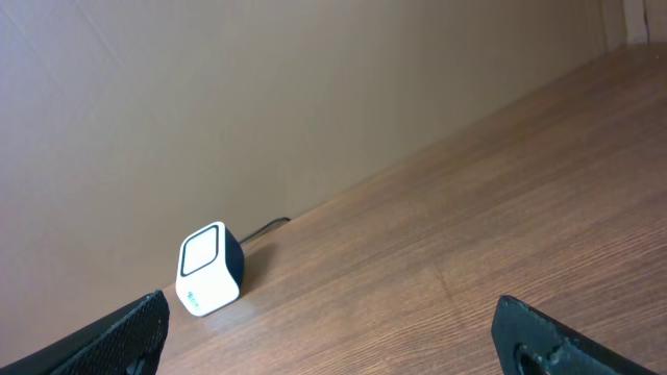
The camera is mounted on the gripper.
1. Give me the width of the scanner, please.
11.3cm.
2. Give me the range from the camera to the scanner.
49.1cm.
